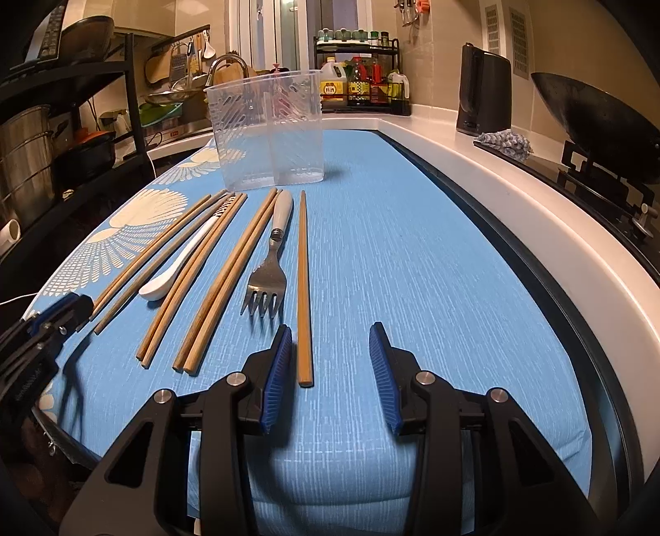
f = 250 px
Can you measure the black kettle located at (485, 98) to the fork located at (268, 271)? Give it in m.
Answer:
0.629 m
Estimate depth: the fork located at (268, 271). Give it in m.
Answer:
0.174 m
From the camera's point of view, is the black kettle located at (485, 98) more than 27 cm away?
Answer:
yes
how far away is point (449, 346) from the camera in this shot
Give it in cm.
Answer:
12.2 cm
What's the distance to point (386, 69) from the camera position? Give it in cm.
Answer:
93.9 cm
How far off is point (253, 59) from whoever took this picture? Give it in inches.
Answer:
39.7 in
